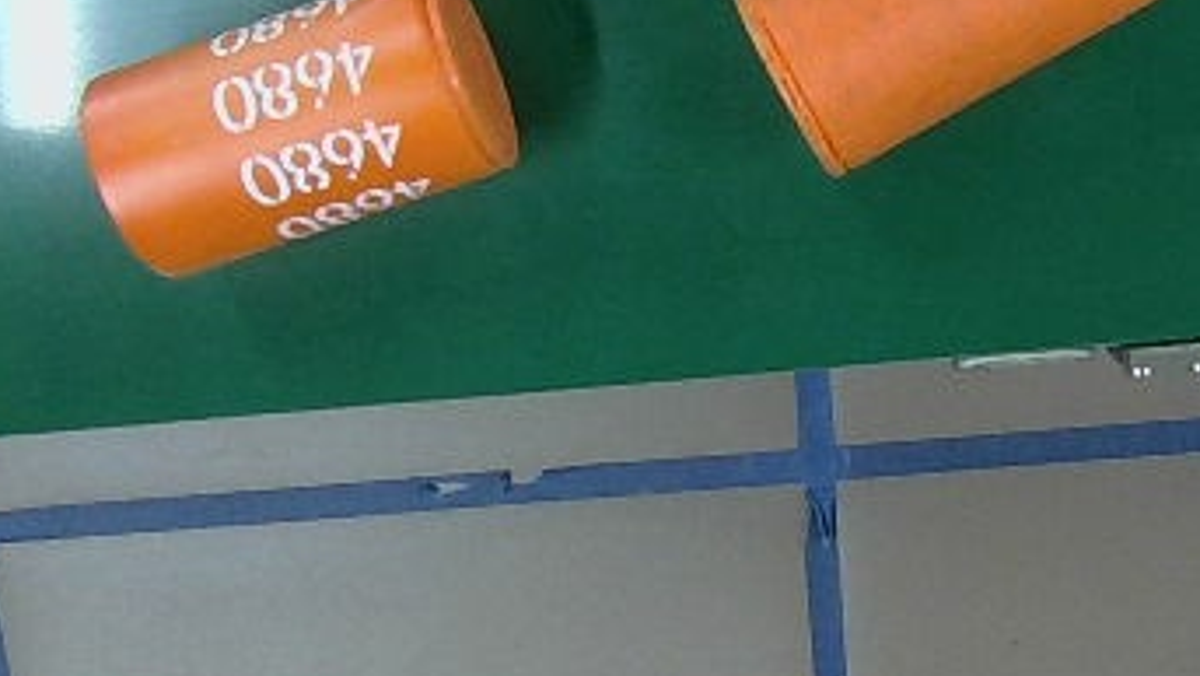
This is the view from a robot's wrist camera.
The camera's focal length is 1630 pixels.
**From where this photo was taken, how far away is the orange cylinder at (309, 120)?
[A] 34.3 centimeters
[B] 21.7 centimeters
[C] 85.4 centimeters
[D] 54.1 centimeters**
A

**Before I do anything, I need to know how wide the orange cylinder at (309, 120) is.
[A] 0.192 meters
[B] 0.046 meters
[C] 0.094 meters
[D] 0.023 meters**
B

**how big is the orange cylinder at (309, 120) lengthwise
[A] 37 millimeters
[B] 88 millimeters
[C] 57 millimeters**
B

